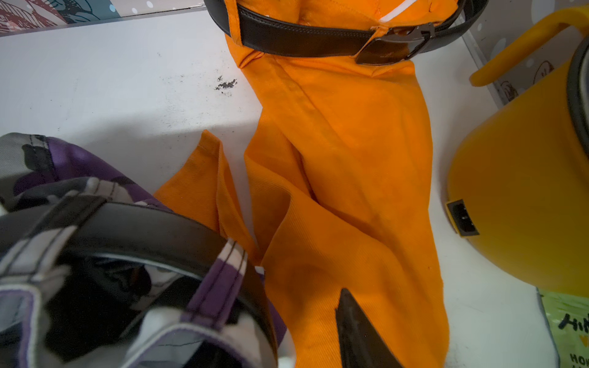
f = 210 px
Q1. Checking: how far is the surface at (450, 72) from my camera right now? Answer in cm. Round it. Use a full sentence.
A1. The estimated depth of the surface at (450, 72) from the camera is 27 centimeters.

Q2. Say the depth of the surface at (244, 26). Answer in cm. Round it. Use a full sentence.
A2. The distance from the camera to the surface at (244, 26) is 19 centimeters.

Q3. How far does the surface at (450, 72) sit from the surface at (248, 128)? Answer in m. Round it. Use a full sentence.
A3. The distance of the surface at (248, 128) from the surface at (450, 72) is about 0.27 meters.

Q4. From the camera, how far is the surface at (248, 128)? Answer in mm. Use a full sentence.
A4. The camera sees the surface at (248, 128) at a depth of 254 millimeters.

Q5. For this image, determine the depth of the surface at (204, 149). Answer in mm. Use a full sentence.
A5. Measured from the camera, the surface at (204, 149) is 232 millimeters away.

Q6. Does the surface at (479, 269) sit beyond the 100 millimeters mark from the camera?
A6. yes

